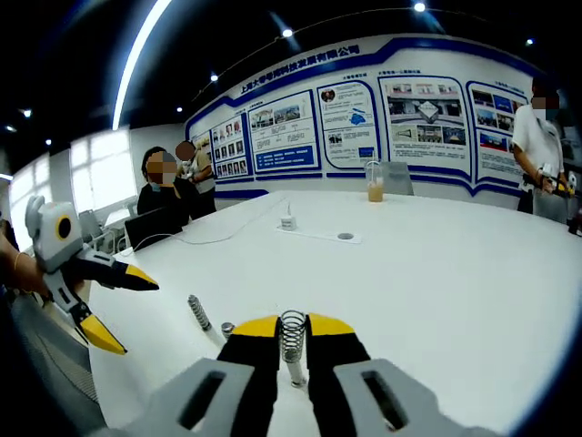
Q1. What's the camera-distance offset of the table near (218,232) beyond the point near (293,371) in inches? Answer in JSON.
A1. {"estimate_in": 19.0}

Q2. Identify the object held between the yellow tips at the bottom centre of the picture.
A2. It is a metal coil spring.

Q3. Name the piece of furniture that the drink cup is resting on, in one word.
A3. Table

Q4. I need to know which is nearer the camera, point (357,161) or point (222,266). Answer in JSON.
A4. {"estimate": "point (222,266)"}

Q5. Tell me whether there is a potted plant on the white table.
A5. No, there isn't.

